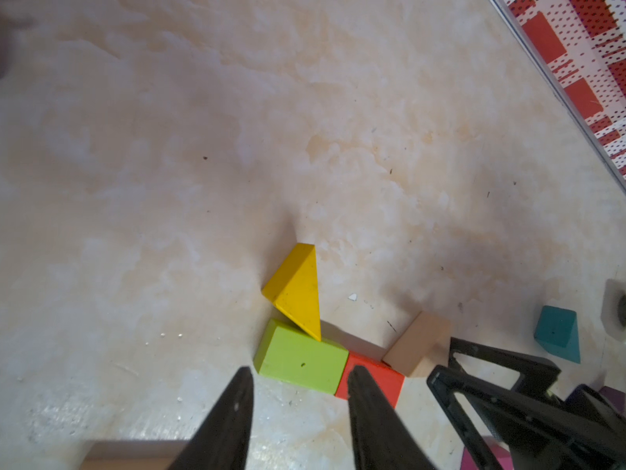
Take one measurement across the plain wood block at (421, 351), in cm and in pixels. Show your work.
Physical size ≈ 5.6 cm
Endpoints: (404, 374), (447, 319)
Size in the image = √((447 - 404)² + (374 - 319)²) = 70 px
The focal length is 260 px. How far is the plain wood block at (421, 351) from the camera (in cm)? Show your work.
Distance from the camera = focal length × physical size / size in the image = 260 × 5.6 / 70 = 20.8 cm
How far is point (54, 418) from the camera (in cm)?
13.5
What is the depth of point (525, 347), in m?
0.30
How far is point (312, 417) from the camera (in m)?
0.19
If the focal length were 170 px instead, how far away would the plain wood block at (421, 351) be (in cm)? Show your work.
Distance from the camera = focal length × physical size / size in the image = 170 × 5.6 / 70 = 13.6 cm
